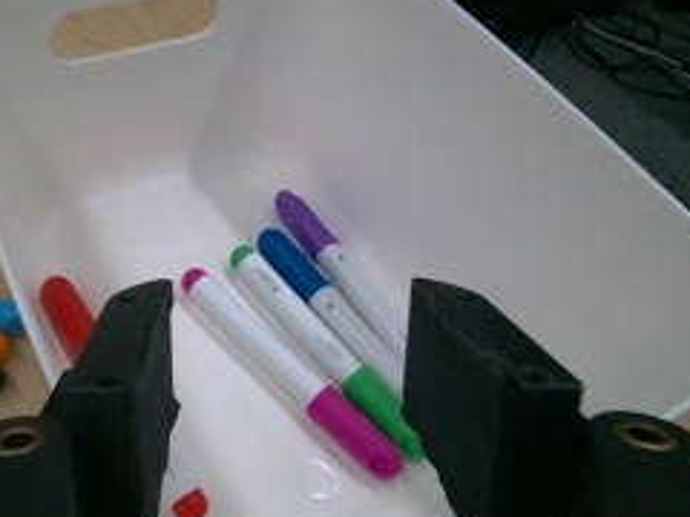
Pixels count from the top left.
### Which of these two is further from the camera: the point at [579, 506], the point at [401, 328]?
The point at [401, 328] is farther.

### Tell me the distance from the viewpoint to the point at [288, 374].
Approximately 11in.

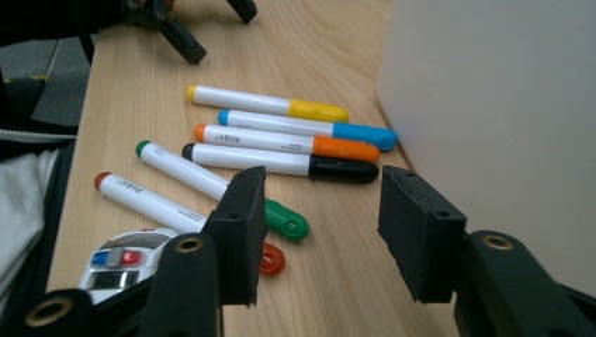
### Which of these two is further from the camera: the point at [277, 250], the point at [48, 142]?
The point at [48, 142] is farther.

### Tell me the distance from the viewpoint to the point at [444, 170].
Approximately 7in.

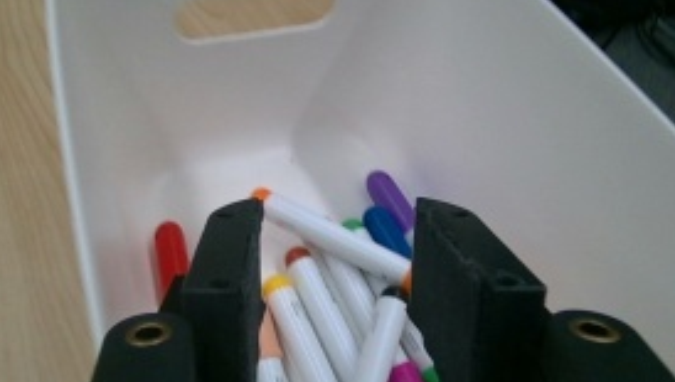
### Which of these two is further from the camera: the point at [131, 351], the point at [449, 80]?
The point at [449, 80] is farther.

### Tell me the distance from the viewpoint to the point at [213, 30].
Approximately 16in.

